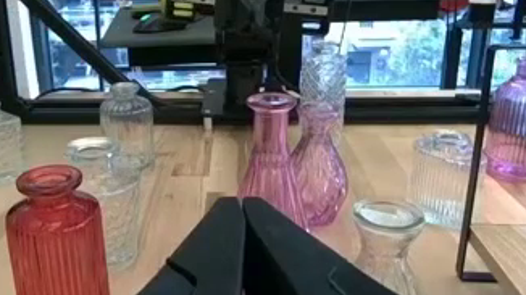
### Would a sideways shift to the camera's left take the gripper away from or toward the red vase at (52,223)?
toward

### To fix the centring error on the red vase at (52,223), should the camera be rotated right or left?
left

